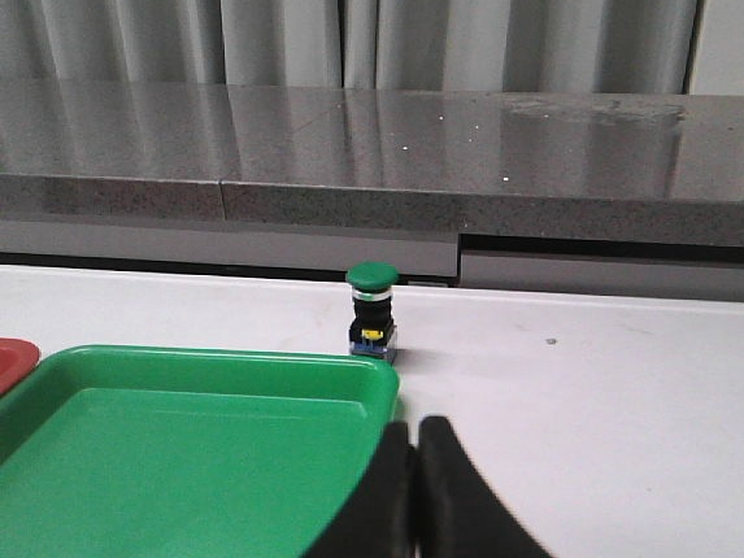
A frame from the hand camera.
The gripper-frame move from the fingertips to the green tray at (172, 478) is 14.3 centimeters left, 16.1 centimeters down and 21.7 centimeters forward.
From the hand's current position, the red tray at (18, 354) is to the left.
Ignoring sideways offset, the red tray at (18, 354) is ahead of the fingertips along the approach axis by 30.0 centimeters.
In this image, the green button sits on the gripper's left.
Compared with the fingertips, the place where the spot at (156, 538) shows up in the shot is lower.
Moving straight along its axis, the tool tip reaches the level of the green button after 33.4 centimeters.
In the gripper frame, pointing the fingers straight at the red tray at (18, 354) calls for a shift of 27.0 centimeters left and 12.1 centimeters down.
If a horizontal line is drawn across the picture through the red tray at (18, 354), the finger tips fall below it.
